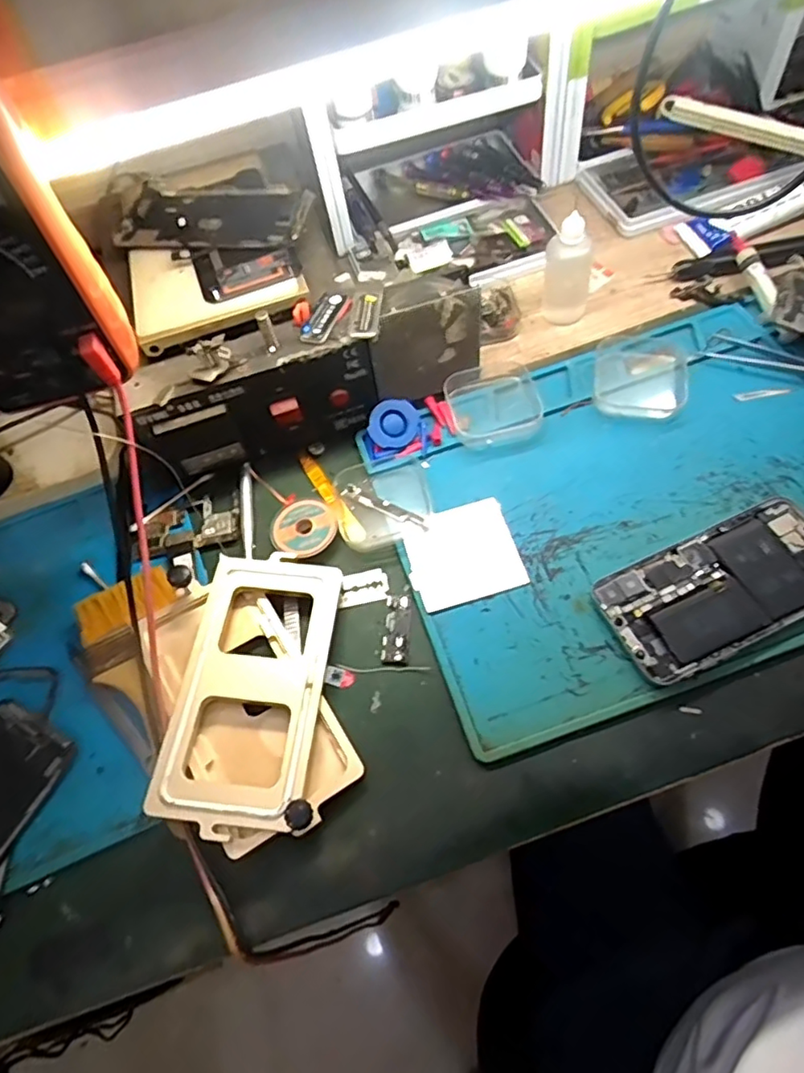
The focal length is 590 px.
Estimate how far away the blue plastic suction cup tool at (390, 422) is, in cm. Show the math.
Edge pixels: (367, 425), (420, 425)
Real size across the view ≈ 3.8 cm
Apparent size = 420 − 367 = 53 px
Distance from the camera = focal length × real size / apparent size = 590 × 3.8 / 53 = 42.3 cm
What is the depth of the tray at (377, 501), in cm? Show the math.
Edge pixels: (343, 503), (432, 504)
Real size across the view ≈ 6.1 cm
Apparent size = √((432 − 343)² + (504 − 503)²) = 89 px
Distance from the camera = focal length × real size / apparent size = 590 × 6.1 / 89 = 40.4 cm
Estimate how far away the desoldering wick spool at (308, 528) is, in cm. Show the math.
Edge pixels: (270, 528), (338, 528)
Real size across the view ≈ 4.6 cm
Apparent size = 338 − 270 = 68 px
Distance from the camera = focal length × real size / apparent size = 590 × 4.6 / 68 = 39.9 cm
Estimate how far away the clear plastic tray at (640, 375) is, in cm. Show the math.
Edge pixels: (593, 380), (688, 380)
Real size across the view ≈ 6.9 cm
Apparent size = 688 − 593 = 95 px
Distance from the camera = focal length × real size / apparent size = 590 × 6.9 / 95 = 42.9 cm
